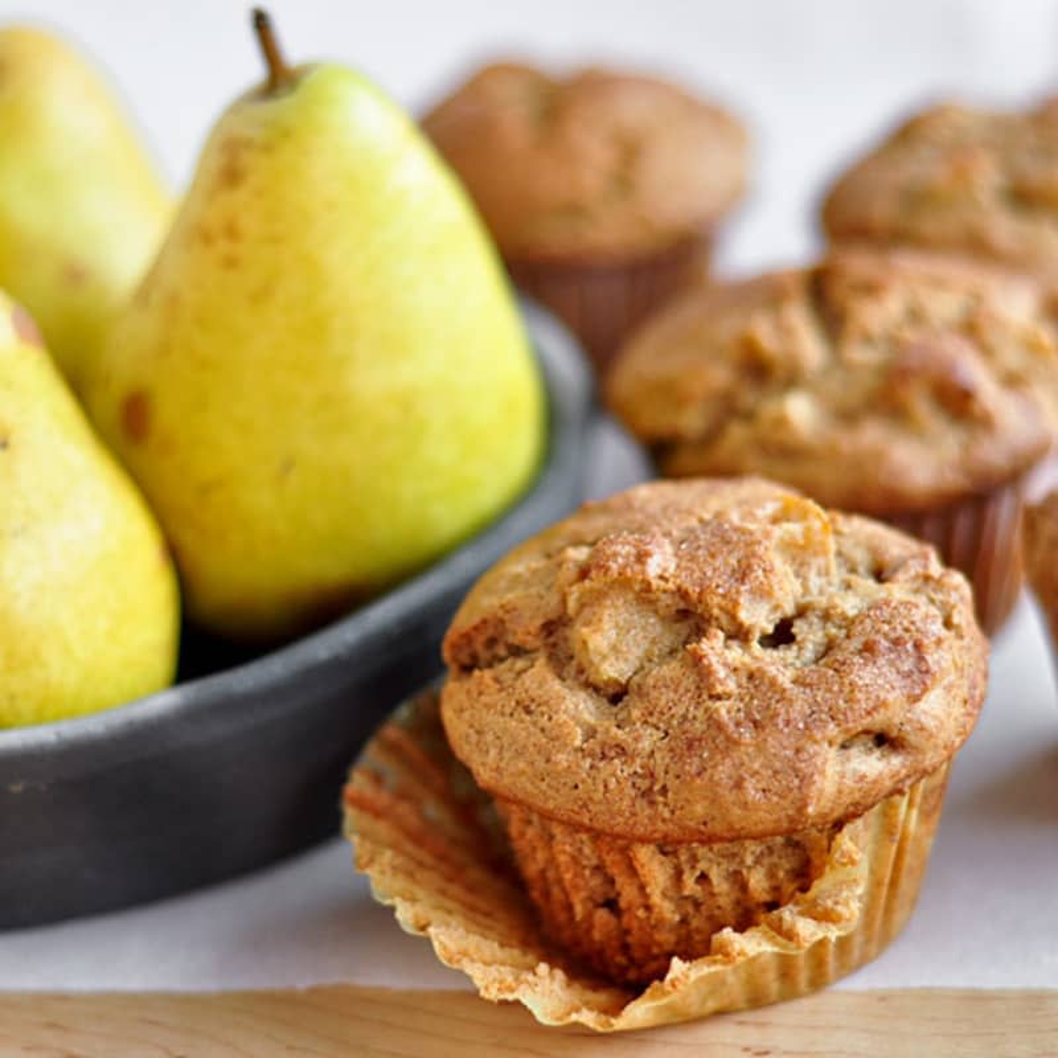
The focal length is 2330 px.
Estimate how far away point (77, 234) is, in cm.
38.4
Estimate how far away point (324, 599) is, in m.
0.363
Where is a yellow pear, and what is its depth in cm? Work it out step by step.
Pixel: (320, 359)
Opposite edges: (299, 628), (341, 68)
Span in pixels = sqrt((341 - 299)**2 + (628 - 68)**2) = 562 px
Actual span ~ 8.6 cm
Depth = focal length * actual span / span in pixels = 2330 * 8.6 / 562 = 35.7 cm
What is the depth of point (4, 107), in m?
0.380
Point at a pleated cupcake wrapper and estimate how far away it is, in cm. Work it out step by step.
Pixel: (508, 938)
Opposite edges: (355, 853), (894, 933)
Span in pixels = sqrt((894 - 355)**2 + (933 - 853)**2) = 545 px
Actual span ~ 7.6 cm
Depth = focal length * actual span / span in pixels = 2330 * 7.6 / 545 = 32.5 cm
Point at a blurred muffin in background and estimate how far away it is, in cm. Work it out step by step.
Pixel: (593, 187)
Opposite edges: (445, 99), (706, 255)
Span in pixels = sqrt((706 - 445)**2 + (255 - 99)**2) = 304 px
Actual span ~ 6.6 cm
Depth = focal length * actual span / span in pixels = 2330 * 6.6 / 304 = 50.6 cm
